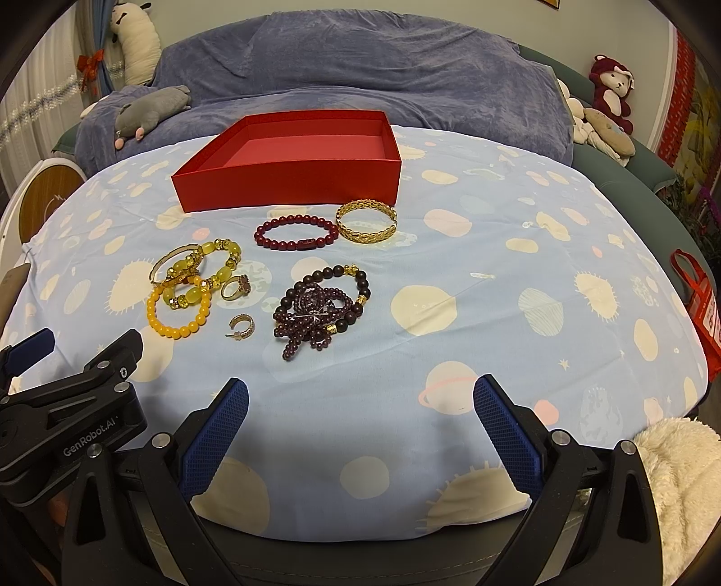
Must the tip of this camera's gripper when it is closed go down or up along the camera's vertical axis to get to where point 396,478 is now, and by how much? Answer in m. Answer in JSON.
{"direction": "down", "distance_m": 0.051}

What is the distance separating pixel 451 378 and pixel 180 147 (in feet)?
2.056

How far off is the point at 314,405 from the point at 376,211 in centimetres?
19.1

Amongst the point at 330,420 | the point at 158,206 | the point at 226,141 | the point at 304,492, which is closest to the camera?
the point at 304,492

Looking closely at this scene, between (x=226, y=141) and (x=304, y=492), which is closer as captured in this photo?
(x=304, y=492)

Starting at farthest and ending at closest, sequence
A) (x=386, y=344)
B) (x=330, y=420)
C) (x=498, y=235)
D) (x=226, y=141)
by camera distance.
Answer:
(x=226, y=141) > (x=498, y=235) > (x=386, y=344) > (x=330, y=420)

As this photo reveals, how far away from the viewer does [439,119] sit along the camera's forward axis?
79.1 centimetres

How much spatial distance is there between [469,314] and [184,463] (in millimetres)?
183

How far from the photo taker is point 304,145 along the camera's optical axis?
0.379 metres

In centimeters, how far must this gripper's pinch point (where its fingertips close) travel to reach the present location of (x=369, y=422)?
2.8

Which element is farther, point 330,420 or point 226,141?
point 226,141

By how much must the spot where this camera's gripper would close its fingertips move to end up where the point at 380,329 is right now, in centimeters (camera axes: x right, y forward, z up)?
(1.1, 4.7, 2.0)

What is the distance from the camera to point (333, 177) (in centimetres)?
24.3

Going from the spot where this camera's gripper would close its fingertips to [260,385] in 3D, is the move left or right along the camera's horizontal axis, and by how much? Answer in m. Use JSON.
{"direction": "left", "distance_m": 0.059}

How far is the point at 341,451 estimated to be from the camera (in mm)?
128

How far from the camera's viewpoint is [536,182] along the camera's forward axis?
0.359m

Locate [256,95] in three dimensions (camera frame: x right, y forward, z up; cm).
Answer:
(-49.7, 97.6, 97.7)

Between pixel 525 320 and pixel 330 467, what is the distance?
0.166 m

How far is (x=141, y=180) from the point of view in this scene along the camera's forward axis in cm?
33.7

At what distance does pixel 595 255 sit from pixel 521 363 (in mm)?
222

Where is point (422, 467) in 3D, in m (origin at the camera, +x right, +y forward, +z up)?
(0.031, 0.123, -0.084)

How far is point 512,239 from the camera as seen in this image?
0.811 ft

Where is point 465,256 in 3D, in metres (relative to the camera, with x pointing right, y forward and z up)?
(0.089, 0.225, 0.040)

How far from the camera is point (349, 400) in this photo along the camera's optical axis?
0.146m

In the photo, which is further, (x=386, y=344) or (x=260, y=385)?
(x=386, y=344)

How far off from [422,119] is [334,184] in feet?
2.601

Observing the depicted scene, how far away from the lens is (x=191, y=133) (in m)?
0.748
